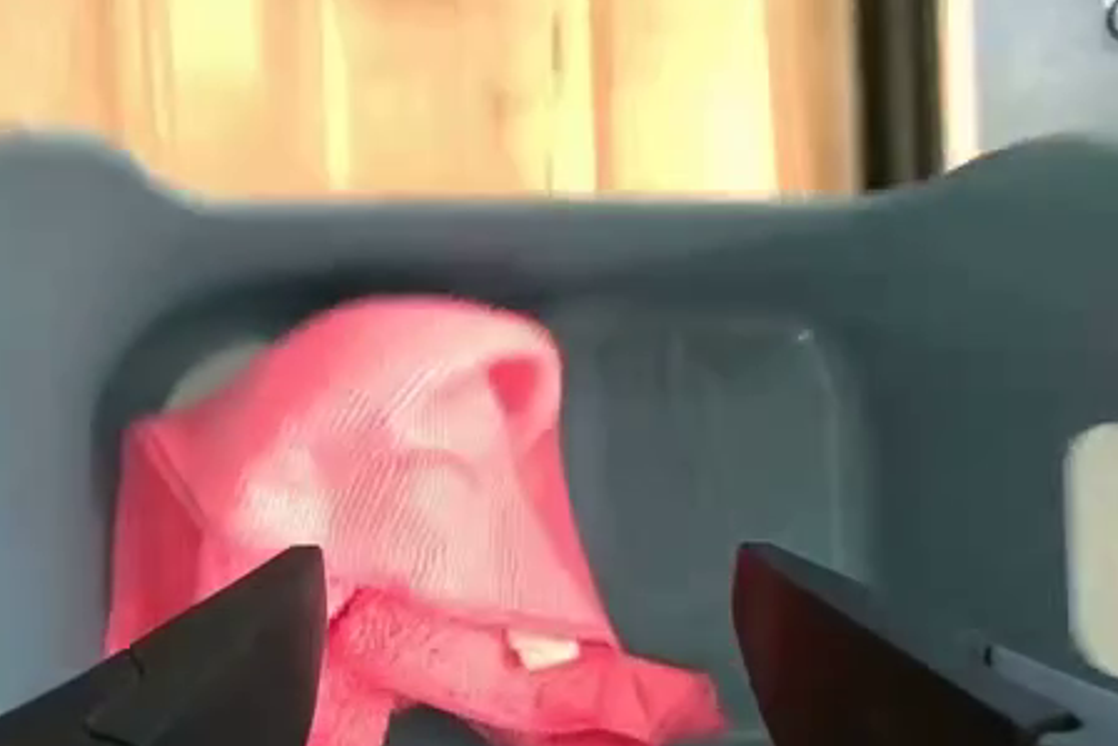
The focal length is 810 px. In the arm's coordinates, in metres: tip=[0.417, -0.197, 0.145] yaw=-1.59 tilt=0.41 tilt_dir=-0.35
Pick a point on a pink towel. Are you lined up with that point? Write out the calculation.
Pink towel: pixel (368, 450)
Spot straight below the gripper: (453, 523)
Offset right in the picture ≈ -0.021 m
Offset up in the picture ≈ 0.018 m
Picture right, in the arm's axes = (cos(yaw), sin(yaw)) = (cos(-1.59), sin(-1.59)) = (-0.019, -1.000)
Picture up, in the arm's axes = (-sin(yaw), cos(yaw)) = (1.000, -0.019)
Move = offset right * picture right + offset up * picture up = -0.021 * (-0.019, -1.000) + 0.018 * (1.000, -0.019) = (0.018, 0.021) m
Goal = tip + move = (0.417, -0.197) + (0.018, 0.021) = (0.435, -0.176) m
Distance to move = sqrt(0.018^2 + 0.021^2) = 0.028 m
Lined up (within 0.02 m)? 0.028 >= 0.02, so no
